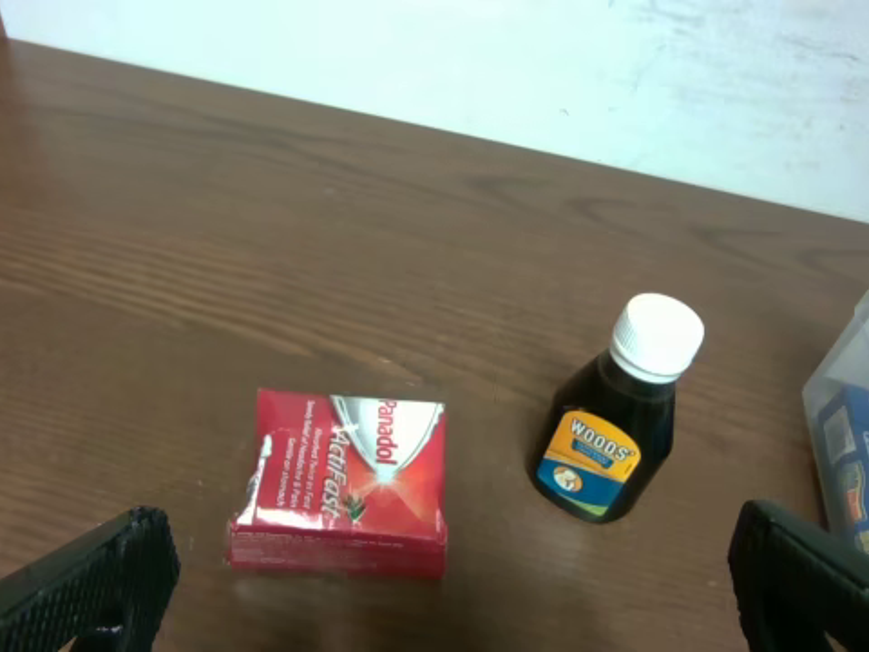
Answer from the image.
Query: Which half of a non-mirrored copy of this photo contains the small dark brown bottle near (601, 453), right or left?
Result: Right
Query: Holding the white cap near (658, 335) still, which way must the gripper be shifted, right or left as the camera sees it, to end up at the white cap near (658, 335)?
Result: Right
